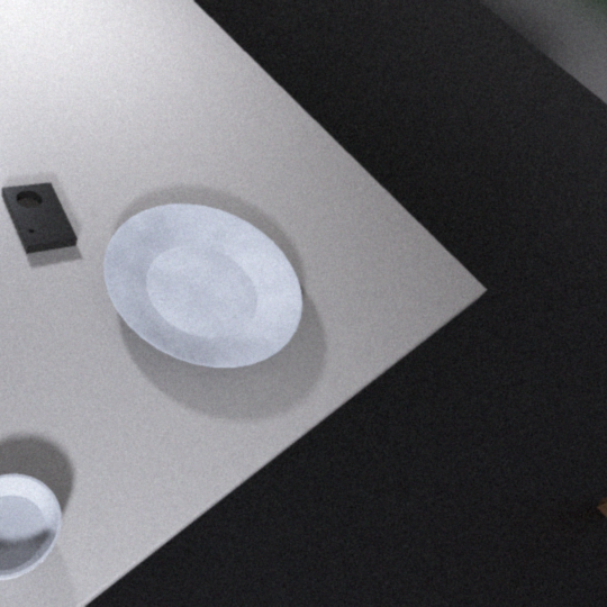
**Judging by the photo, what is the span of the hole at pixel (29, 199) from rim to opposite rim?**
approx. 2.8 cm

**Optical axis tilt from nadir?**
approx. 44 degrees

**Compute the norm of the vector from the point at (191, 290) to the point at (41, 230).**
approx. 17.7 cm

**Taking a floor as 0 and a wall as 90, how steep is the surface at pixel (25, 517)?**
approx. 0 degrees

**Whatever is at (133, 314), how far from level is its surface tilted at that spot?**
approx. 27 degrees

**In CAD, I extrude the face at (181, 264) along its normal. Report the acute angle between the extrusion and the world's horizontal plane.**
approx. 90 degrees

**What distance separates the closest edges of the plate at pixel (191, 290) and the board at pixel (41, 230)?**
approx. 3.7 cm

